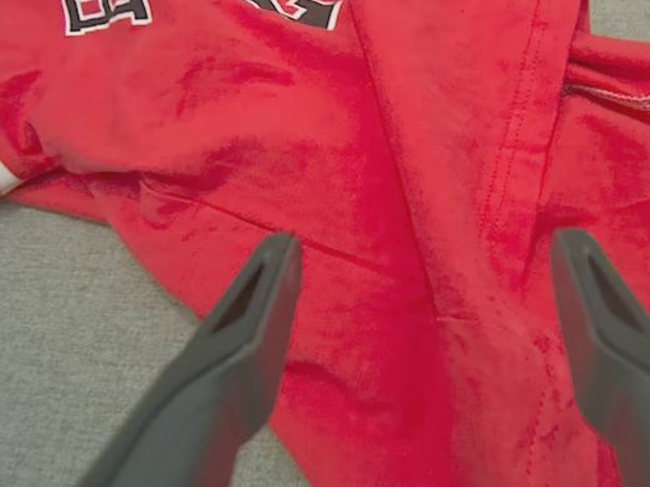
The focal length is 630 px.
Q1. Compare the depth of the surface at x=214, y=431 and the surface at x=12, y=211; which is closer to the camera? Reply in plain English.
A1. the surface at x=214, y=431

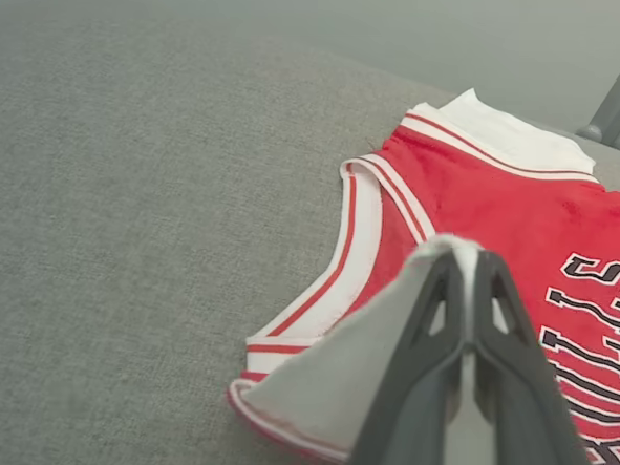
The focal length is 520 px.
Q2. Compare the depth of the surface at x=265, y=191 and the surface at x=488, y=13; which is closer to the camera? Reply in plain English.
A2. the surface at x=265, y=191

